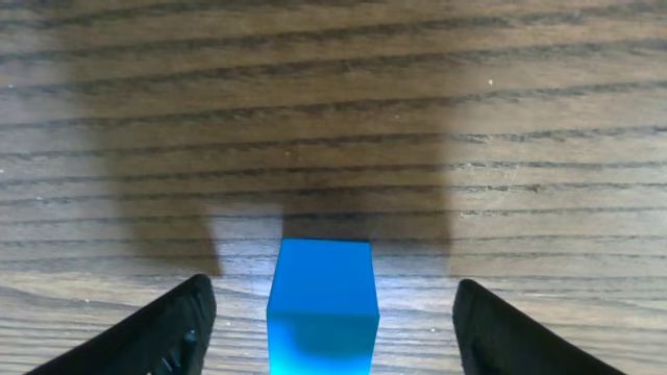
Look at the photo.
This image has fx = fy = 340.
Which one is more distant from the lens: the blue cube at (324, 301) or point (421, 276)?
Point (421, 276) is more distant.
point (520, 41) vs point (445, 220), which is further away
Point (445, 220) is the farther one.
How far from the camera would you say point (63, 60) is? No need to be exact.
Roughly 8cm.
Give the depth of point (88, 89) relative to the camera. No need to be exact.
Roughly 8cm.
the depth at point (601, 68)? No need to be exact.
It's roughly 8cm from the lens.
